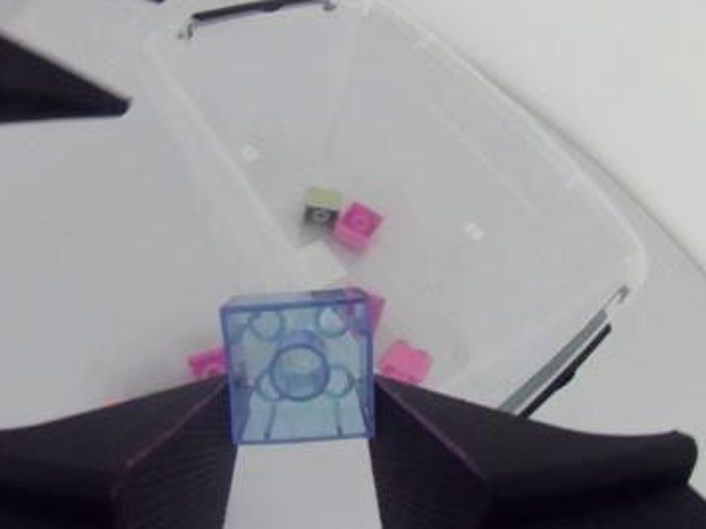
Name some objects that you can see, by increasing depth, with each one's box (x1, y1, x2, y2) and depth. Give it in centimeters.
1. pink toy brick: [187, 347, 225, 379], 30.3 cm
2. pink toy brick: [379, 339, 433, 385], 30.7 cm
3. pink toy brick: [333, 202, 385, 252], 38.0 cm

